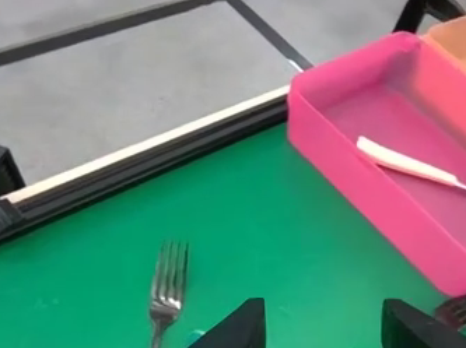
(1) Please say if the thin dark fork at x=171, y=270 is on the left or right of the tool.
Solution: left
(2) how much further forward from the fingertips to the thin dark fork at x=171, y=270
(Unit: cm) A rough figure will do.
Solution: 24 cm
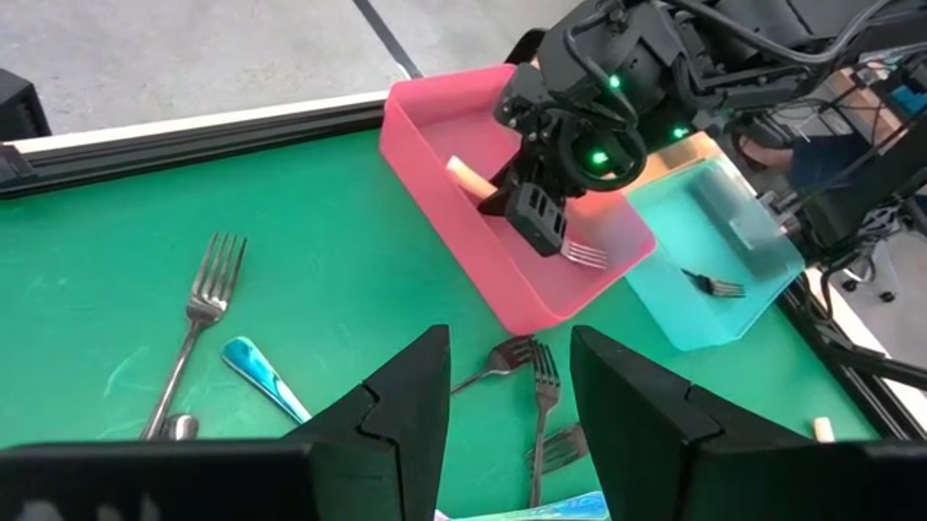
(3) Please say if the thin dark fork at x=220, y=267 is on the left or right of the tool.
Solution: left
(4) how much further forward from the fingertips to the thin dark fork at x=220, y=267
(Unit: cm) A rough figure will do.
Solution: 21 cm
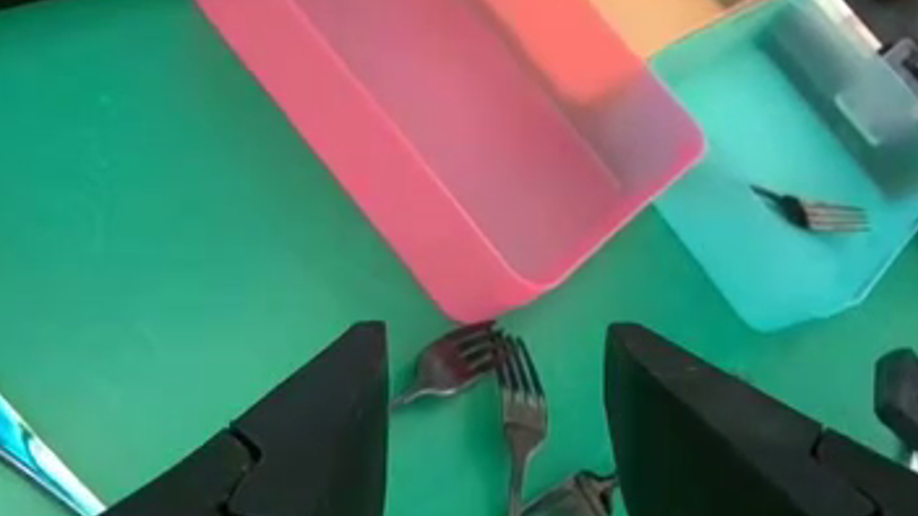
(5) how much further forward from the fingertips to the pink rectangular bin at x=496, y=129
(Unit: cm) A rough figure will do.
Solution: 40 cm
